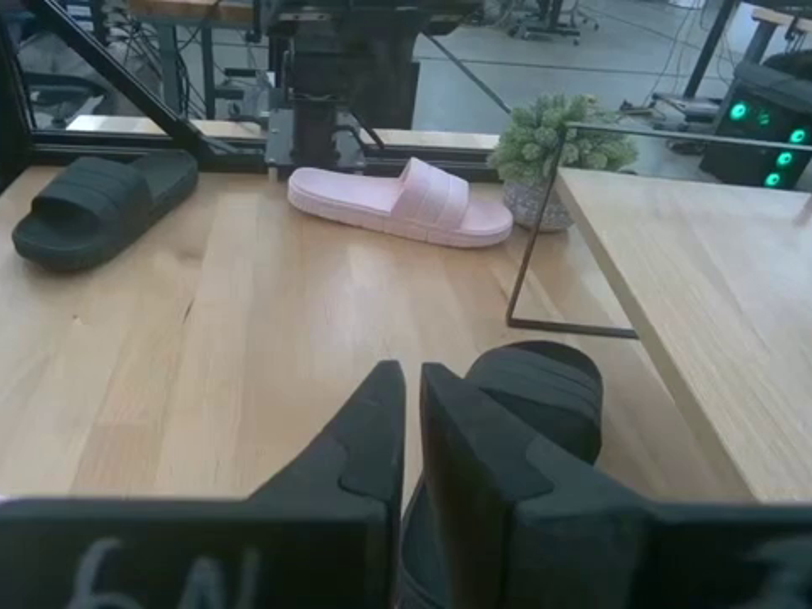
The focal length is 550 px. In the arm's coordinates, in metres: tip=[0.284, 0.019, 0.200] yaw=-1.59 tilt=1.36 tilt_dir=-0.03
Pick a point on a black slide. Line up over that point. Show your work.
Black slide: pixel (542, 398)
Spot straight below the gripper: below the image
Error right in the image ≈ 0.105 m
Error up in the image ≈ 0.162 m
Image right, in the arm's axes = (cos(yaw), sin(yaw)) = (cos(-1.59), sin(-1.59)) = (-0.019, -1.000)
Image up, in the arm's axes = (-sin(yaw), cos(yaw)) = (1.000, -0.019)
Move = error right × image right + error up × image up = 0.105 × (-0.019, -1.000) + 0.162 × (1.000, -0.019) = (0.160, -0.108) m
Target = tip + move = (0.284, 0.019) + (0.160, -0.108) = (0.444, -0.089) m
Distance to move = √(0.160² + (-0.108)²) = 0.193 m
Already lined up (within 0.02 m)? 0.193 ≥ 0.02, so no
